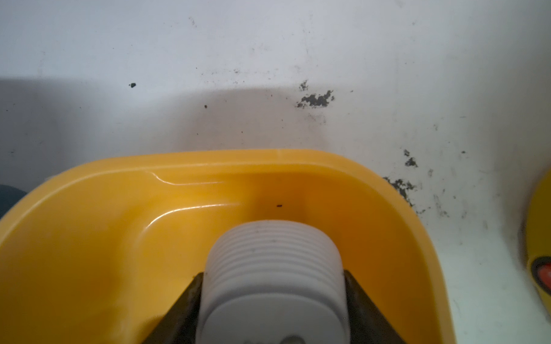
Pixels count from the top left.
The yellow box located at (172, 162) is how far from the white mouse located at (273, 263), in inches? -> 2.0 inches
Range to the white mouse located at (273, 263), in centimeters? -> 7.0 centimeters
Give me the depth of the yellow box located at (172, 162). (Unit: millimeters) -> 76 millimeters
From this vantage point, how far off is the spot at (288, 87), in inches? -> 6.1 inches
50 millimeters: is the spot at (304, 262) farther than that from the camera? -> Yes
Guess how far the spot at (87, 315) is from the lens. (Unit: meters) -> 0.102 meters
